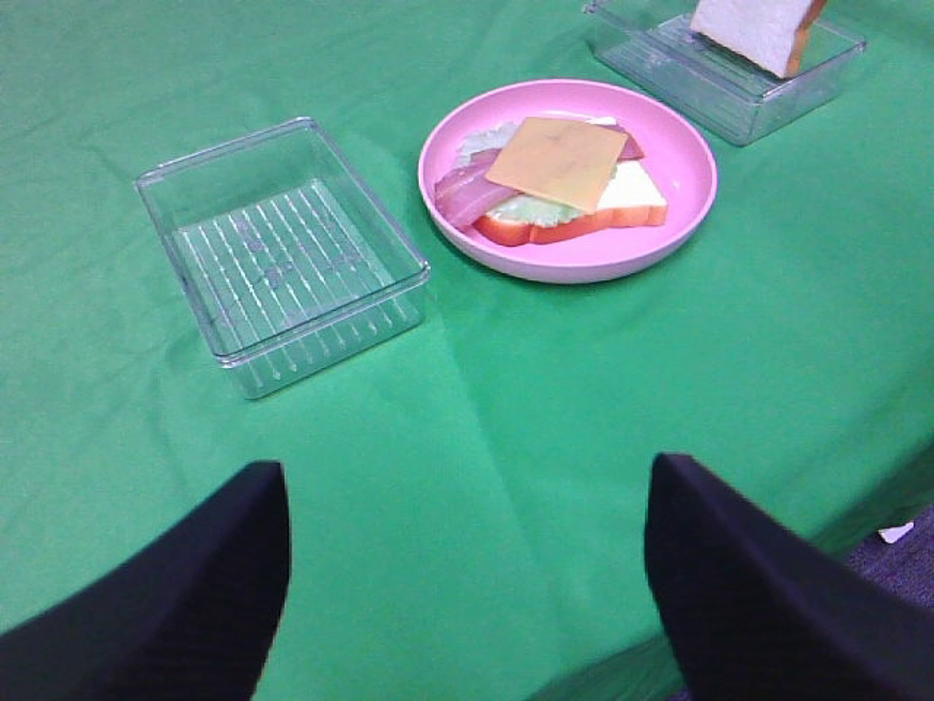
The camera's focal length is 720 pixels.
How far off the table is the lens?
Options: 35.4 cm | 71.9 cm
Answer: 35.4 cm
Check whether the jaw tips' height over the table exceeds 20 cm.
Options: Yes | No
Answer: Yes
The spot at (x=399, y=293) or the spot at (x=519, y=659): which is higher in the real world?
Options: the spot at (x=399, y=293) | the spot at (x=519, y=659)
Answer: the spot at (x=399, y=293)
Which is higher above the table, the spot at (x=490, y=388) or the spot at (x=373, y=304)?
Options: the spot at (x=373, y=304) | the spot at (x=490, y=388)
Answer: the spot at (x=373, y=304)
